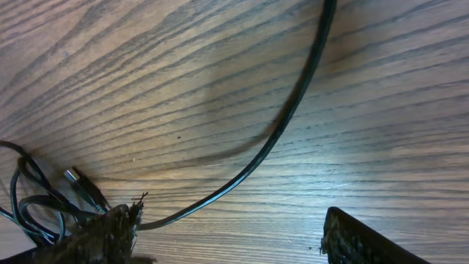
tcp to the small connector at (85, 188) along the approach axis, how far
Roughly 4.1 inches ahead of the tips.

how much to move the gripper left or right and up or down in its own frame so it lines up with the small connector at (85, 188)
Shift 5.4 inches to the left and 2.6 inches down.

